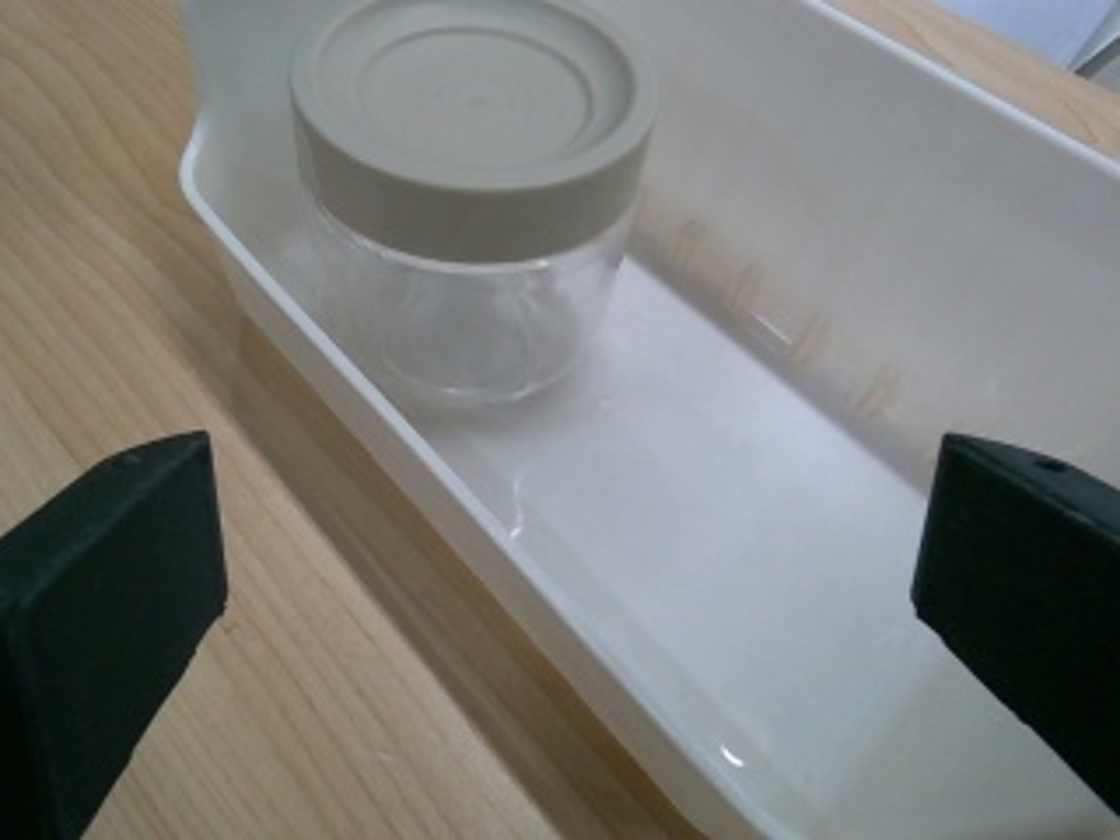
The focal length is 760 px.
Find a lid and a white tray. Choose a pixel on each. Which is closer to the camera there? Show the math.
Lid: pixel (477, 103), depth ≈ 16.6 cm
White tray: pixel (939, 278), depth ≈ 19.4 cm
Compare the depths: 16.6 < 19.4
Answer: lid
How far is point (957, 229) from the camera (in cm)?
18.6
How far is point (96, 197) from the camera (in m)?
0.259
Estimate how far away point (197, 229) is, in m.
0.254
